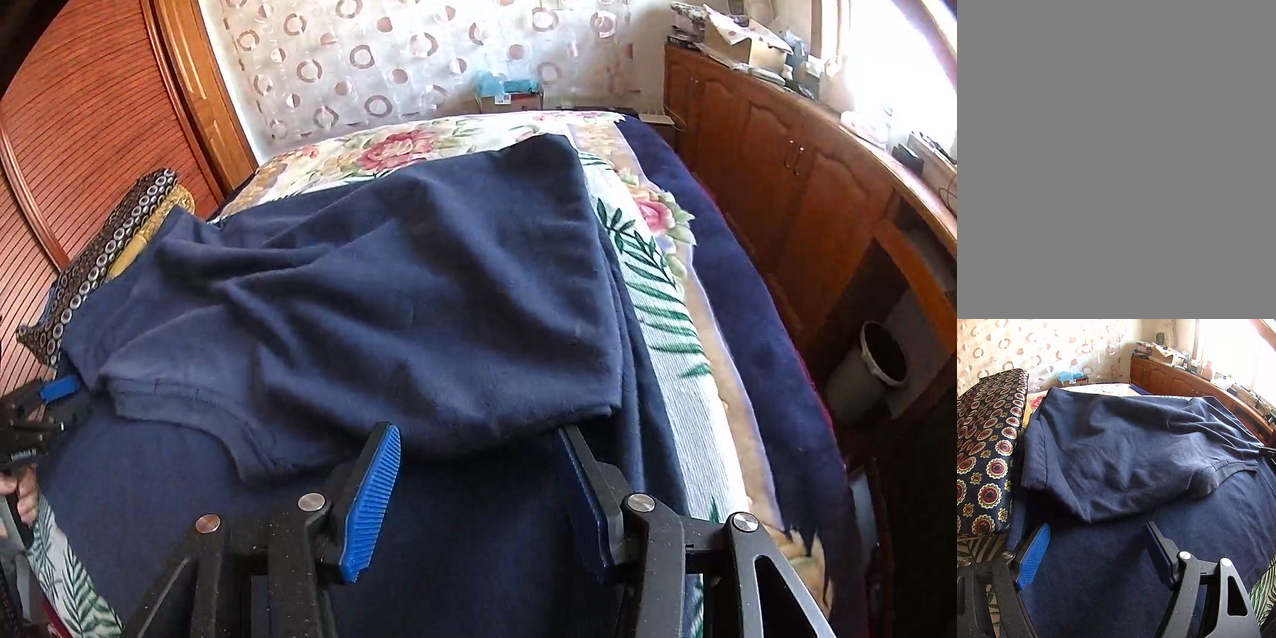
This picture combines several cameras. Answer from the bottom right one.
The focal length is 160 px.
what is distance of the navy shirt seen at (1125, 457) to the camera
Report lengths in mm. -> approximately 170 millimeters
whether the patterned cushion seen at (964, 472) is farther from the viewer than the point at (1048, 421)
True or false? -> false
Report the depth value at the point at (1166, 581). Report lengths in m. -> approximately 0.065 meters
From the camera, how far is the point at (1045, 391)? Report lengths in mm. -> approximately 1036 millimeters
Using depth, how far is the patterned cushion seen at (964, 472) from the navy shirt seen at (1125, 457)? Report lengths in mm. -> approximately 150 millimeters
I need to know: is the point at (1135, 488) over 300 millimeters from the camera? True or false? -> false
